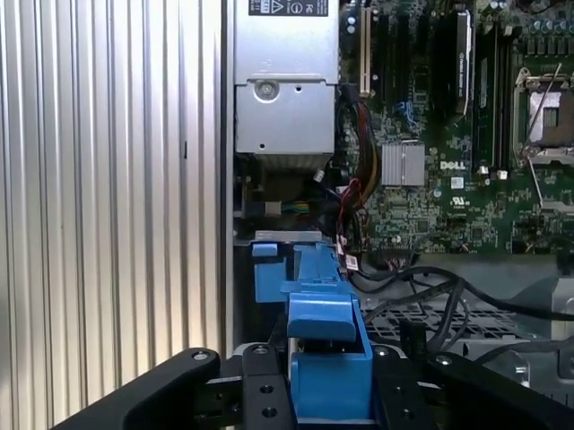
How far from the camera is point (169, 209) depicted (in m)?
0.389

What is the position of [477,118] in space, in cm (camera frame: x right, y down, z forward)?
(19.4, -10.3, 35.7)

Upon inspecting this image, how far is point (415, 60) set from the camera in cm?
36.0

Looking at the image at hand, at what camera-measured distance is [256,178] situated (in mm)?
263

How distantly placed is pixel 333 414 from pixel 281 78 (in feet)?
0.617

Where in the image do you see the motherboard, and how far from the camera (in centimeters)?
(448, 179), 36.8 centimeters

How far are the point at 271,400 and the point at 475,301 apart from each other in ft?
1.191

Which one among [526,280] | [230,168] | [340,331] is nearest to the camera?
[340,331]

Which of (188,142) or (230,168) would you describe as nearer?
(230,168)

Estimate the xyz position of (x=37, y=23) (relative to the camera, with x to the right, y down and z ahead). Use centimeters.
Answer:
(-27.3, -21.5, 38.5)

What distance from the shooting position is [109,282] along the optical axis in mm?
390

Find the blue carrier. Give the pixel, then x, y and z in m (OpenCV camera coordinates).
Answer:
(327,367), at (0.012, 0.042, 0.100)

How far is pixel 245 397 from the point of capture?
86 mm

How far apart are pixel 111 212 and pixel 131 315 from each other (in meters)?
0.116

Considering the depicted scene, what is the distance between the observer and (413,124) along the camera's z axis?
36.3 centimetres

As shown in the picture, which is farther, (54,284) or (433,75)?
(54,284)

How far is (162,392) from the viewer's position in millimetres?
89

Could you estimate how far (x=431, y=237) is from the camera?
0.370 meters

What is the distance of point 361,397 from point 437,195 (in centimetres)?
30.5
